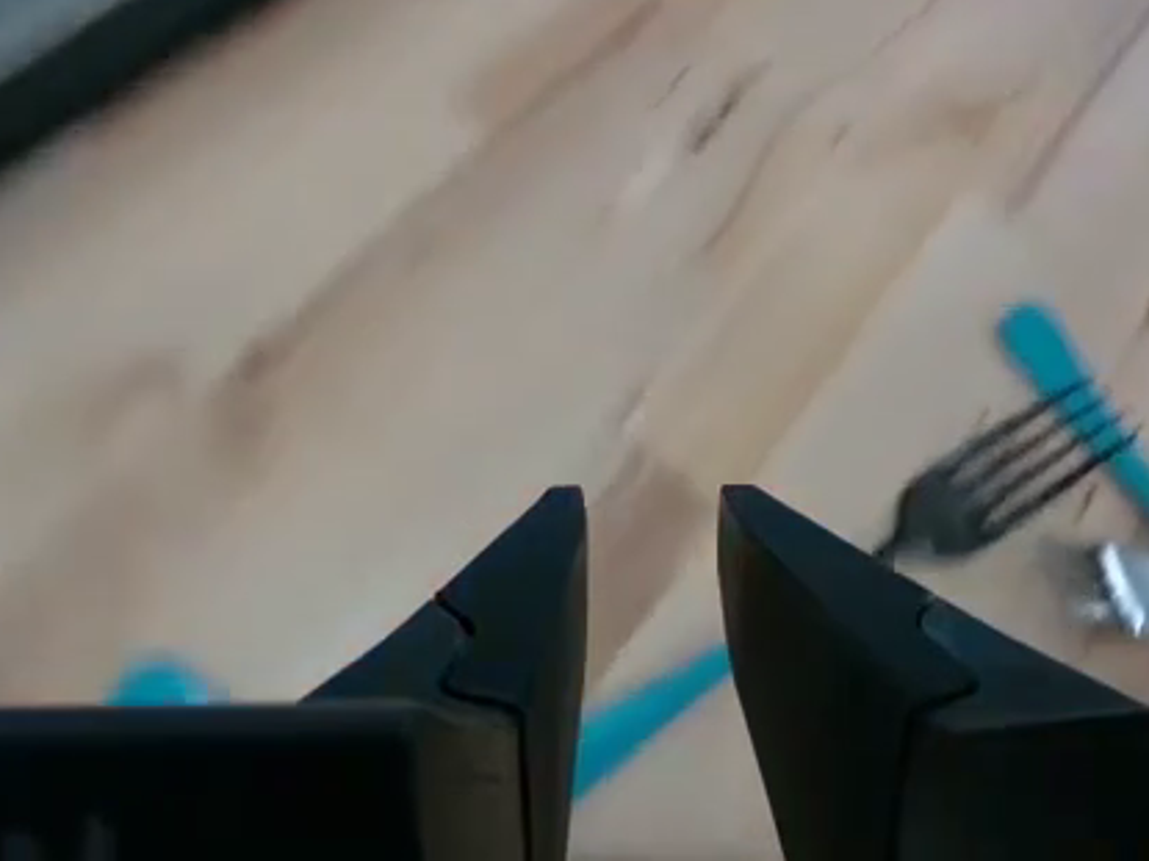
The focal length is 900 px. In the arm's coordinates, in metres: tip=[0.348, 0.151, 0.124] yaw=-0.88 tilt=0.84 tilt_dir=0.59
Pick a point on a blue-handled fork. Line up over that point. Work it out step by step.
Blue-handled fork: at (643, 712)
Where the gripper would land: (554, 691)
Offset right in the picture ≈ 0.022 m
Offset up in the picture ≈ -0.005 m
Picture right, in the arm's axes = (cos(yaw), sin(yaw)) = (cos(-0.88), sin(-0.88)) = (0.637, -0.771)
Picture up, in the arm's axes = (-sin(yaw), cos(yaw)) = (0.771, 0.637)
Move = offset right * picture right + offset up * picture up = 0.022 * (0.637, -0.771) + (-0.005) * (0.771, 0.637) = (0.010, -0.020) m
Target = tip + move = (0.348, 0.151) + (0.010, -0.020) = (0.358, 0.131) m
Distance to move = sqrt(0.010^2 + (-0.020)^2) = 0.022 m
Lined up before moving (within 0.02 m)? 0.022 >= 0.02, so no
